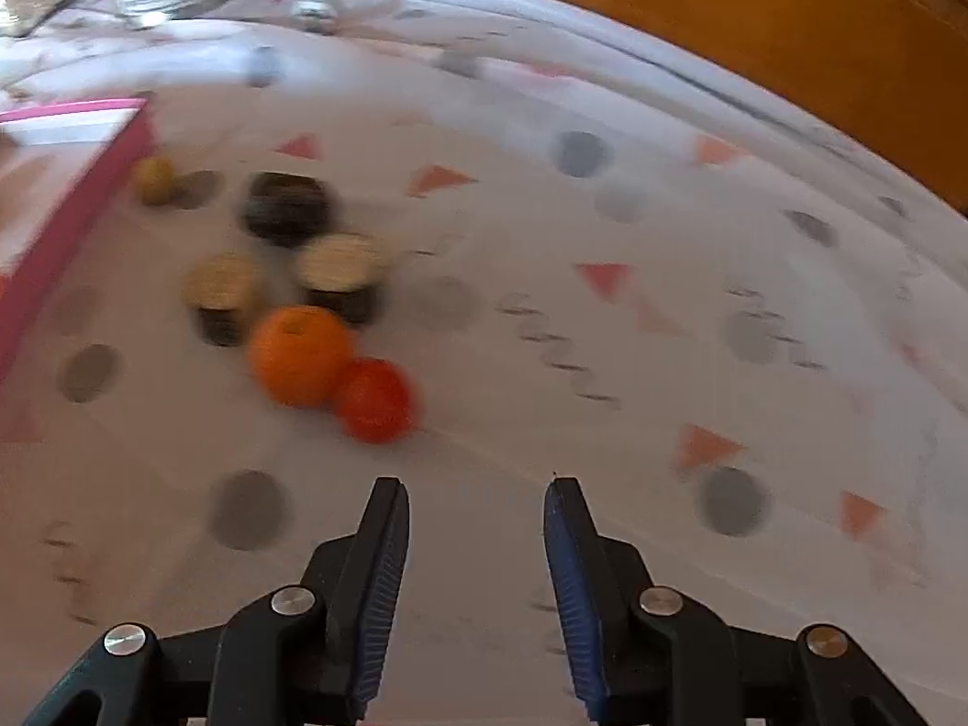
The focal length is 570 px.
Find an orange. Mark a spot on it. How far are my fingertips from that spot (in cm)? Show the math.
Where the fingertips would meet: pixel (478, 498), depth ≈ 12.9 cm
Orange: pixel (301, 351), depth ≈ 19.5 cm
Forward = object depth - fingertip depth = 19.5 - 12.9 = 6.6 cm
Right of the fingertips ≈ -6.3 cm
Down from the fingertips ≈ -3.4 cm
Distance = √(forward² + right² + down²) = √(6.6² + (-6.3)² + (-3.4)²) = 9.7 cm
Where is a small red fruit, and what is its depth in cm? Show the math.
Position in the image: (372, 400)
Opposite edges: (373, 359), (373, 442)
Apparent size = 442 - 359 = 83 px
Physical size ≈ 3.0 cm
Distance from the camera = focal length × physical size / apparent size = 570 × 3.0 / 83 = 20.6 cm
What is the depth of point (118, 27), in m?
0.418
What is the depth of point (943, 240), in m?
0.298
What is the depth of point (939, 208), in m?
0.300
